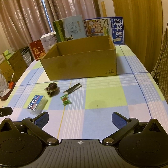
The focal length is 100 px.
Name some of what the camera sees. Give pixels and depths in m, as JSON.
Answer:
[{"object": "blue label", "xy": [36, 104], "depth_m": 0.338}, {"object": "checked tablecloth", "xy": [106, 98], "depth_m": 0.341}, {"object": "open cardboard box", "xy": [80, 64], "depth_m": 0.402}, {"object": "black-and-white lighter", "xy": [73, 88], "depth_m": 0.404}, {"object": "green-wrapped candy", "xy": [65, 100], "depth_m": 0.352}, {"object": "dark scrunchie", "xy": [52, 89], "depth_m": 0.388}]

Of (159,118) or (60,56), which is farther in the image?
(60,56)

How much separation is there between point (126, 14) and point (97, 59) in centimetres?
58.1

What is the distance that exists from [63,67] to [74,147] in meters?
0.399

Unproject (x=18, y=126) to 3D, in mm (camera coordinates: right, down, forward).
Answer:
(-60, 38, 68)

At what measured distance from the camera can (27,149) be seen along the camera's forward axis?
4.0cm

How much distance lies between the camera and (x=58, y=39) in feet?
2.091

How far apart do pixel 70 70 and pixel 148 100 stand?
1.132ft

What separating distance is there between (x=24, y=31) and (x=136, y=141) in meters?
1.921

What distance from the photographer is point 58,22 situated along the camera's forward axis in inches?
21.50

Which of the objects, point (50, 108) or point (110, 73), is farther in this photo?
point (110, 73)

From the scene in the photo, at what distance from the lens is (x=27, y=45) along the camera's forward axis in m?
1.501

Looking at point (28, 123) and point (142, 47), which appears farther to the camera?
point (142, 47)

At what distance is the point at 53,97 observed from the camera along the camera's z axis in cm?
39.5

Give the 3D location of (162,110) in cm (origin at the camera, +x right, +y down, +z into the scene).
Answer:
(27.2, 8.7, 24.3)

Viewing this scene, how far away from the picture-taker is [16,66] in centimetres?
113.1

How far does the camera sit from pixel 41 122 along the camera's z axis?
3.73 inches

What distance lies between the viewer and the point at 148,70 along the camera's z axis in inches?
36.01
